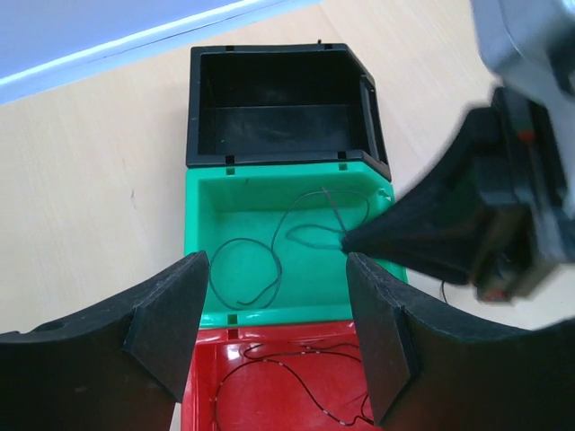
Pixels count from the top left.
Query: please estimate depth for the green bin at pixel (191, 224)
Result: 10.3 in.
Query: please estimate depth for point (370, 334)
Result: 4.4 in.
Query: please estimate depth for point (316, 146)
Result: 14.6 in.
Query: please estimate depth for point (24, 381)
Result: 2.0 in.
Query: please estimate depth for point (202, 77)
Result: 12.1 in.
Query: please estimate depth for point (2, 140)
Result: 14.1 in.
